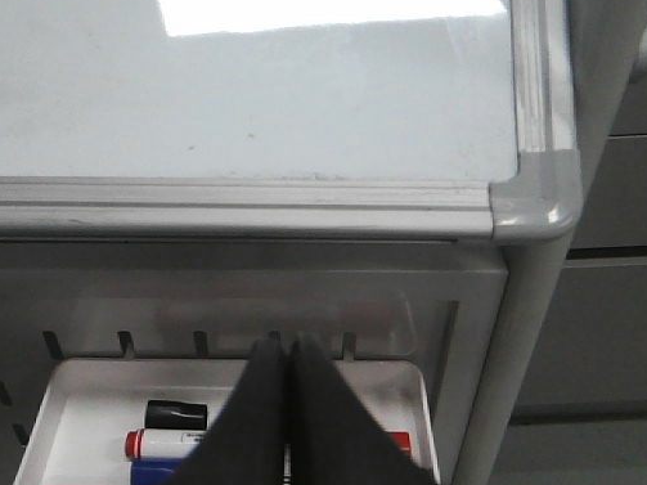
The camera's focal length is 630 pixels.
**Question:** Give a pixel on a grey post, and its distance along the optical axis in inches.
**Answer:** [542, 305], 12 in

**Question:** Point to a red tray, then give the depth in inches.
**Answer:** I don't see a red tray.

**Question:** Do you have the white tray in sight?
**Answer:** Yes

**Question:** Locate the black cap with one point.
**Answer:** [175, 413]

